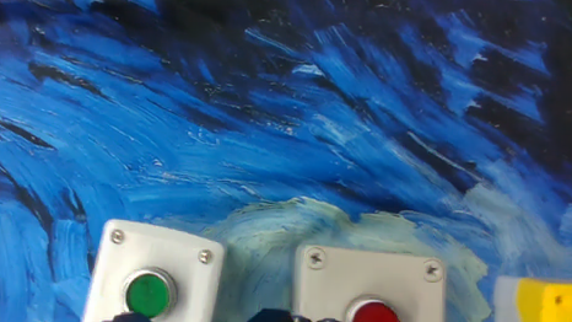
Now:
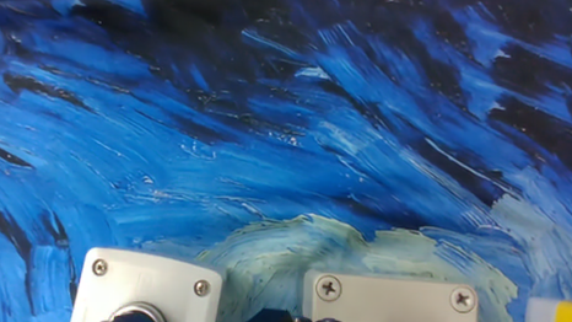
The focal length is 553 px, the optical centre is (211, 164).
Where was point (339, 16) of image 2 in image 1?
[334, 19]
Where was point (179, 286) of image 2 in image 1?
[187, 255]
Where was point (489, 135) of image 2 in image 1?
[465, 131]
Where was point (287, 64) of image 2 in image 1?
[286, 61]
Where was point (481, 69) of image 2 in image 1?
[461, 70]
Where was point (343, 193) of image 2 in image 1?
[332, 179]
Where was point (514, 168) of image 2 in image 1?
[487, 161]
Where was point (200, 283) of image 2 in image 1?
[205, 252]
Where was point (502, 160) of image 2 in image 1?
[477, 153]
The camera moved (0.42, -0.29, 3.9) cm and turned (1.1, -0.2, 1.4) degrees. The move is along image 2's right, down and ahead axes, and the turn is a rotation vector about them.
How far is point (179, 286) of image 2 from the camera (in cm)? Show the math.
Match in image 1: (187, 255)
Lens distortion: small
Corrected for the turn = (187, 255) rotated by (-1.1, 0.2, -1.4) degrees = (191, 266)
Parallax in y = 266 - 286 = -20 px
Pixels from centre = 266 - 164 = 102 px
Depth = (focal length × move down - pixels from centre × move ahead) / parallax = (553 × (-0.29) - 102 × 3.9) / (-20) = (-160.37 - 397.8) / (-20) = -558.17 / (-20) = 27.9 cm
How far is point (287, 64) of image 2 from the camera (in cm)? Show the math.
Match in image 1: (286, 61)
Lens distortion: small
Corrected for the turn = (286, 61) rotated by (-1.1, 0.2, -1.4) degrees = (285, 70)
Parallax in y = 70 - 64 = 6 px, too small to triangulate
Depth ≈ 35.9 cm
